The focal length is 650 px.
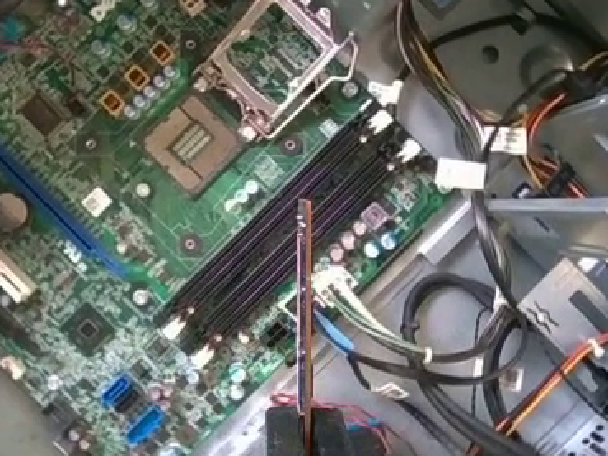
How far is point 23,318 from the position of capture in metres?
0.341

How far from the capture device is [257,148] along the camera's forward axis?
34.7 cm

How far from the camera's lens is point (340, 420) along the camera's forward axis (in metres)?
0.158

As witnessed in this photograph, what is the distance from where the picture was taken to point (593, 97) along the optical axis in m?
0.296

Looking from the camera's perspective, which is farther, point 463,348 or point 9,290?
point 463,348

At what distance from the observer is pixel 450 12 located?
0.363 m

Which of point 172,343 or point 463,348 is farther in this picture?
point 463,348

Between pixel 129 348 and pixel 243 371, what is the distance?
63mm

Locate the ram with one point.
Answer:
(304, 297)

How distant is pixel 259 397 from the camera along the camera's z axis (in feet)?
1.165

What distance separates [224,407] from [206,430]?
0.016 m

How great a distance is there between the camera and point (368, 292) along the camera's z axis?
0.366 meters

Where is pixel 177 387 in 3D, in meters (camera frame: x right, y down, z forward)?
(-0.069, 0.086, 0.348)

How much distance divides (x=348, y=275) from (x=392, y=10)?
146mm

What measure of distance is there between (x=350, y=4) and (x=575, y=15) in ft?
0.456

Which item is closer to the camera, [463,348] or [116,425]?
[116,425]

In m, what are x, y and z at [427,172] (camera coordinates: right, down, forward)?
(0.066, -0.030, 0.355)

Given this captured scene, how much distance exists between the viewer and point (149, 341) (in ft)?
1.136
